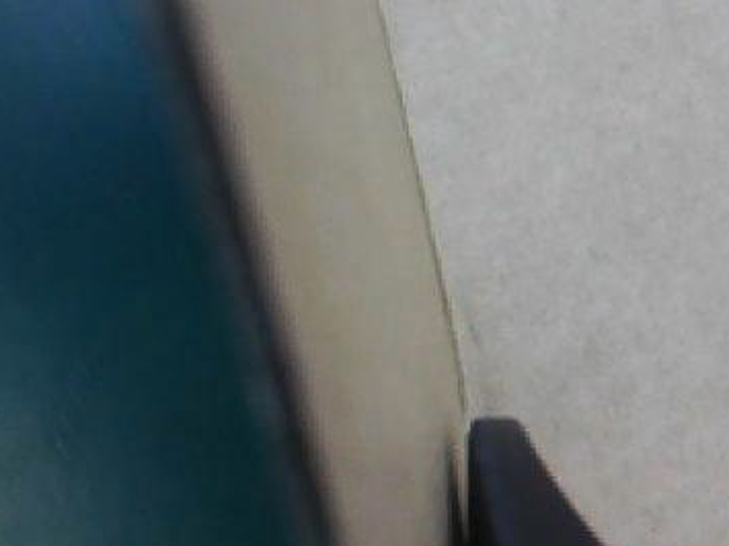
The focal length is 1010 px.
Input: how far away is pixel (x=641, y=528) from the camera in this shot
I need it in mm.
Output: 208
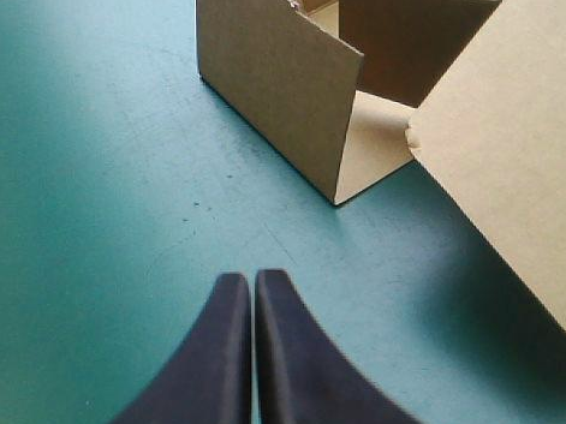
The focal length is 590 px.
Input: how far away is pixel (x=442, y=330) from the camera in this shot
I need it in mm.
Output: 310
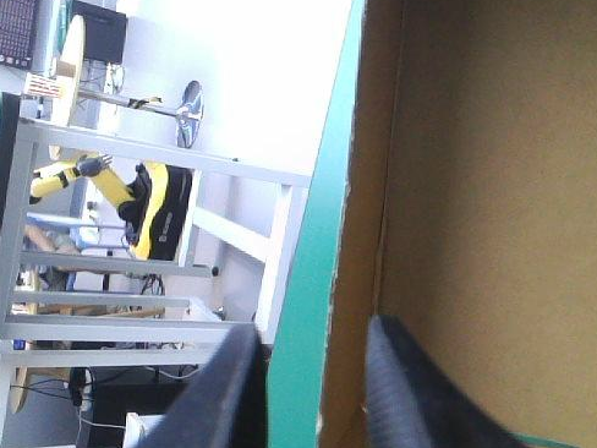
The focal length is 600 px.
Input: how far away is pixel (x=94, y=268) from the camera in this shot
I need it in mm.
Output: 2972
